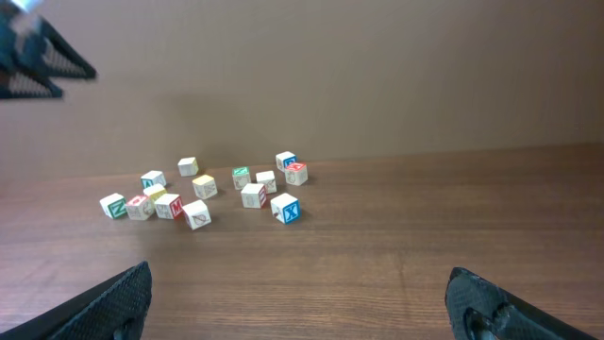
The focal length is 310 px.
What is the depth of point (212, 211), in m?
0.506
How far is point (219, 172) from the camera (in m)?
0.641
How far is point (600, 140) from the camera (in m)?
0.579
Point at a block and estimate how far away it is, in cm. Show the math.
Pixel: (284, 203)
Edge pixels: (279, 195), (292, 221)
Span in pixels = √((292 - 279)² + (221 - 195)²) = 29 px
Real span ≈ 4.3 cm
Distance from the camera = focal length × real span / span in pixels = 310 × 4.3 / 29 = 46.0 cm
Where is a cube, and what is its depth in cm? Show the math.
Pixel: (255, 190)
Edge pixels: (254, 183), (254, 207)
Span in pixels = 207 - 183 = 24 px
Real span ≈ 3.8 cm
Distance from the camera = focal length × real span / span in pixels = 310 × 3.8 / 24 = 49.1 cm
